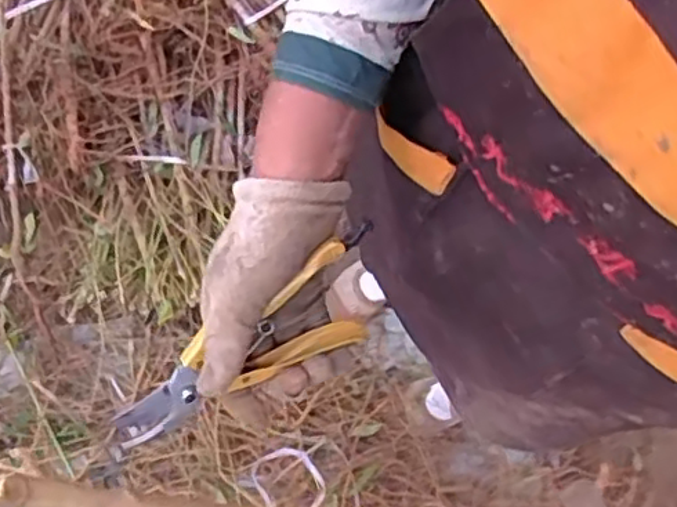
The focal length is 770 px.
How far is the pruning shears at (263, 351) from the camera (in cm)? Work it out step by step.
Opposite edges: (116, 453), (370, 225)
Real span across the line of sight ≈ 20.4 cm
Span in pixels = √((370 − 116)² + (453 − 225)²) = 341 px
Depth = focal length × real span / span in pixels = 770 × 20.4 / 341 = 46.1 cm
